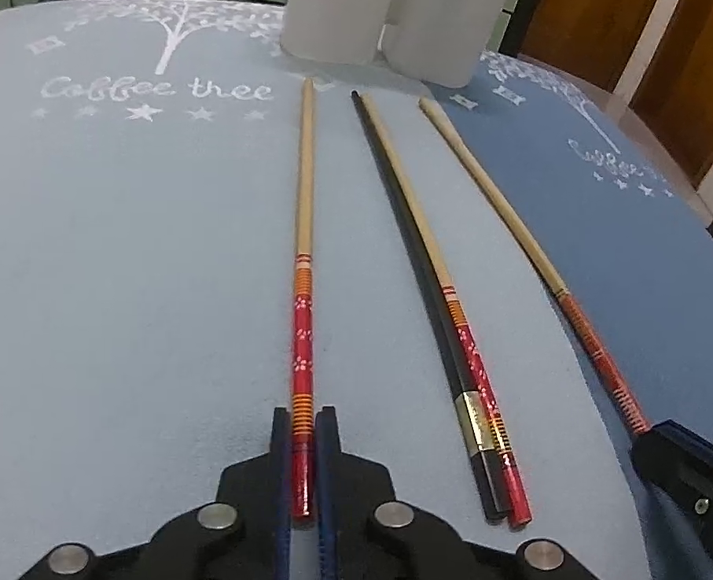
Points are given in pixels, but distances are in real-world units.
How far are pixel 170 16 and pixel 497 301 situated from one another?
31.4 cm

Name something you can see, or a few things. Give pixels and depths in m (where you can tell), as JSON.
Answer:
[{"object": "gold band", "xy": [474, 422]}, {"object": "red patterned handle", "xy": [303, 339], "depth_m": 0.148}]

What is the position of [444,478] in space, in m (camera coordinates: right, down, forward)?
(0.027, 0.055, 0.132)

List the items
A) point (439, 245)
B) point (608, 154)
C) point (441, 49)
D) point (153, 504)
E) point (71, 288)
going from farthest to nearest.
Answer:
point (608, 154), point (441, 49), point (439, 245), point (71, 288), point (153, 504)

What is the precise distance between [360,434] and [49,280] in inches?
4.45

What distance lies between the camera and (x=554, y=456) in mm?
146

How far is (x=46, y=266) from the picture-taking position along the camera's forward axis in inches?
5.55

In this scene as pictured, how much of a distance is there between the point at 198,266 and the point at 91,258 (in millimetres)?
39

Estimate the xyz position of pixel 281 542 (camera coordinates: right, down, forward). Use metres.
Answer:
(-0.011, 0.041, 0.070)

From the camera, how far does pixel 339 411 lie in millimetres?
138

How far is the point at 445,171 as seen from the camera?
24.2 centimetres

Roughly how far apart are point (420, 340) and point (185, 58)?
228 millimetres

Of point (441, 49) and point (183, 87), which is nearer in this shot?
point (183, 87)

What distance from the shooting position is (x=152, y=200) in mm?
175

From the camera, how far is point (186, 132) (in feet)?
0.69

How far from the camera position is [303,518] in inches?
4.42

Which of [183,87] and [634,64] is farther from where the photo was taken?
[634,64]

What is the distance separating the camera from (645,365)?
0.19 meters
